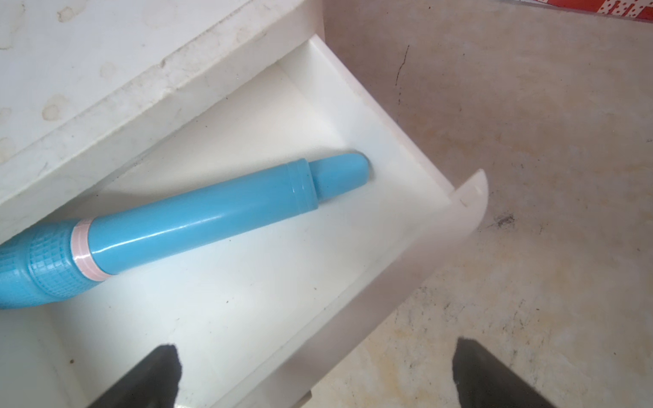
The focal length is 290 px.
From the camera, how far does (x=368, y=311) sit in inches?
5.01

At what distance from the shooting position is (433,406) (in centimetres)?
30.4

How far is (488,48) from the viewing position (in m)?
0.418

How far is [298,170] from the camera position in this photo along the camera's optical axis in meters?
0.172

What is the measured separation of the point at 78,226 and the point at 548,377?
0.431 meters

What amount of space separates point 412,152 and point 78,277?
0.650 feet

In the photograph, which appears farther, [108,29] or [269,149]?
[269,149]

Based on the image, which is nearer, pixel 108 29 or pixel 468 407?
pixel 468 407

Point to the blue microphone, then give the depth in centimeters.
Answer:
(166, 223), 16.4 centimeters

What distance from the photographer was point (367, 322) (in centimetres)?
12.8

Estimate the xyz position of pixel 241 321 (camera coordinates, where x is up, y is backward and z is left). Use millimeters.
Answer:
(-67, -175, 53)

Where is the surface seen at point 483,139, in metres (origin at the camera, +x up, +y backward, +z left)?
(0.078, -0.381, -0.201)

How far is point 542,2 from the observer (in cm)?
45.5

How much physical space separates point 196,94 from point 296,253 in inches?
4.00

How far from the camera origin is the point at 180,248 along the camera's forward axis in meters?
0.170

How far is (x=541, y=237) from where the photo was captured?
0.345 metres

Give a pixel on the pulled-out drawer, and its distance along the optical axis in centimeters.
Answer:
(344,329), 12.5 centimeters

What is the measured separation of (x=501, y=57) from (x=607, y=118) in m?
0.146

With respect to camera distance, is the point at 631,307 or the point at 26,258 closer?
the point at 26,258
